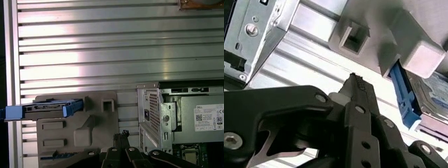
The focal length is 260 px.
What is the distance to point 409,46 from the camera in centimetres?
22.9

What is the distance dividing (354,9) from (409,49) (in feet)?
0.46

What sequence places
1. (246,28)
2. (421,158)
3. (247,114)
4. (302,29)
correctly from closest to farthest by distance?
(247,114)
(421,158)
(246,28)
(302,29)

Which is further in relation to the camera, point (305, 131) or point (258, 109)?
point (305, 131)

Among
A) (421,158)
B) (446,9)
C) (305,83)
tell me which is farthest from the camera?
(305,83)

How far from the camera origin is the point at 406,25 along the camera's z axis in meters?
0.29

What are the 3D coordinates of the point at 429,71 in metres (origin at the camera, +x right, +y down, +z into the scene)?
(0.080, -0.011, 0.225)

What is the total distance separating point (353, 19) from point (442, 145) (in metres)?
0.26

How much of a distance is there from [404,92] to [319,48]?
5.79 inches

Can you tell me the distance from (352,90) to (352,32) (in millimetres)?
207

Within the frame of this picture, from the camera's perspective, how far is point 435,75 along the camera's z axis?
1.125 ft

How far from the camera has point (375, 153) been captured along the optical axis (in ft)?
0.30

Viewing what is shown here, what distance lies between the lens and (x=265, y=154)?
9.9 centimetres

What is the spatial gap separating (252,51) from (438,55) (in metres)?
0.15

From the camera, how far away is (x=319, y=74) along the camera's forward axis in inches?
15.31

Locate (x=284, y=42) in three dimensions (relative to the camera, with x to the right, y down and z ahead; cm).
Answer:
(-7.2, -5.6, 37.0)

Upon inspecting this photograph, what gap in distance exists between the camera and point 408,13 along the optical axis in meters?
0.32

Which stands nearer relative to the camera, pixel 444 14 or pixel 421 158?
pixel 421 158

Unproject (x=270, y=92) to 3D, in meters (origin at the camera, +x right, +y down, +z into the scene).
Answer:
(-0.026, 0.003, 0.103)

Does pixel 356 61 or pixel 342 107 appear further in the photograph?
pixel 356 61

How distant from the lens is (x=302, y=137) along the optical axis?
0.11 metres

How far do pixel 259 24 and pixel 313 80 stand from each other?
0.685 ft

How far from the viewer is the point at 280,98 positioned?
0.10m
